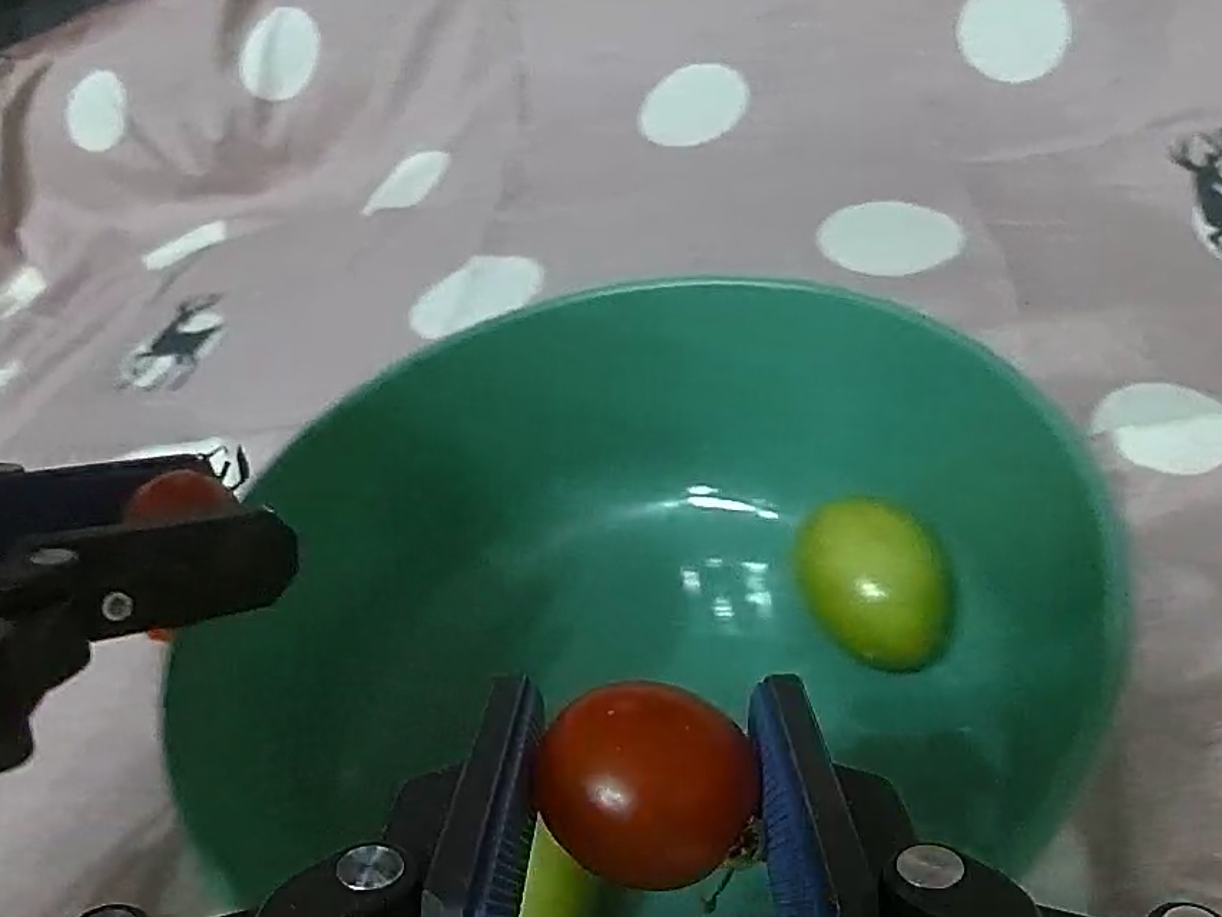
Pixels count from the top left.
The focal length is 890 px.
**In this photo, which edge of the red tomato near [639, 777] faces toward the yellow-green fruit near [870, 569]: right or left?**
right

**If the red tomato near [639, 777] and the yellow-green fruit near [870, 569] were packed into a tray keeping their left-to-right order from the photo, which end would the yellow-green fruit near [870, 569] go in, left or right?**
right

